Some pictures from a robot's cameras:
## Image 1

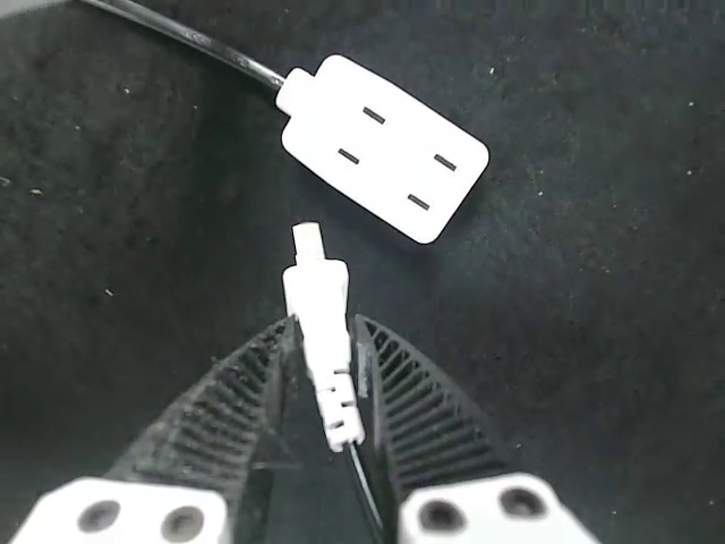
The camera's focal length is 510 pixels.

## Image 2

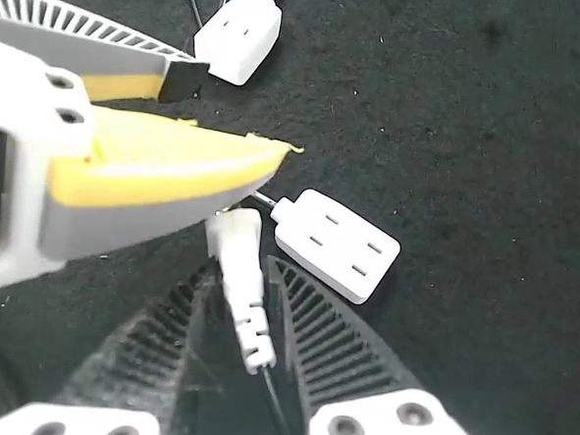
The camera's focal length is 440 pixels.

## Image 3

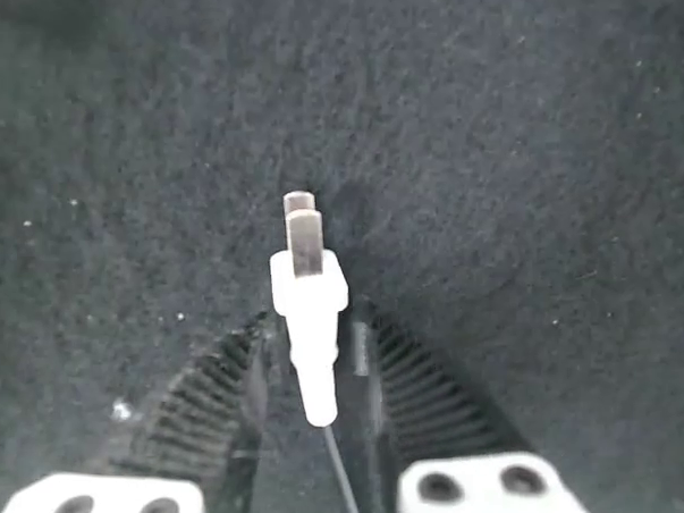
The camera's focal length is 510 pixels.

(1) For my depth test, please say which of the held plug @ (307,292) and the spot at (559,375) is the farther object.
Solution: Probably the spot at (559,375).
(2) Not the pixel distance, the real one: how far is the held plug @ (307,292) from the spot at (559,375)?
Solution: About 70 mm apart.
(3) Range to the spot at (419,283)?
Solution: Close to 121 mm.
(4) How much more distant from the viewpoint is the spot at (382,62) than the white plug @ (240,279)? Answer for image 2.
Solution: Estimated 130 mm.
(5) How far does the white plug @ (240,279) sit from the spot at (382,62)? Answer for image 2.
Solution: roughly 178 mm
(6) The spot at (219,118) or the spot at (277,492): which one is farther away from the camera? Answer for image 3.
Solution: The more distant is the spot at (277,492).
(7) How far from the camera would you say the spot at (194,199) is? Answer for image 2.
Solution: Looks like 92 mm.
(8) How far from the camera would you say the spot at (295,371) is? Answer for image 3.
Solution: Depth: 124 mm.
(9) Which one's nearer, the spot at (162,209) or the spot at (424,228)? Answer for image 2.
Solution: That's the spot at (162,209).
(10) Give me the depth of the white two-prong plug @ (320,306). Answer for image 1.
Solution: It's 123 mm away.
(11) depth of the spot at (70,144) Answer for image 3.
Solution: Roughly 108 mm from the viewpoint.
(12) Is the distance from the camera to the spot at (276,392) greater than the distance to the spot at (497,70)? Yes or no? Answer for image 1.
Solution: no
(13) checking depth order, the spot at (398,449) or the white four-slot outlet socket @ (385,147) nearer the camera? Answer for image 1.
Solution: Going with the spot at (398,449).
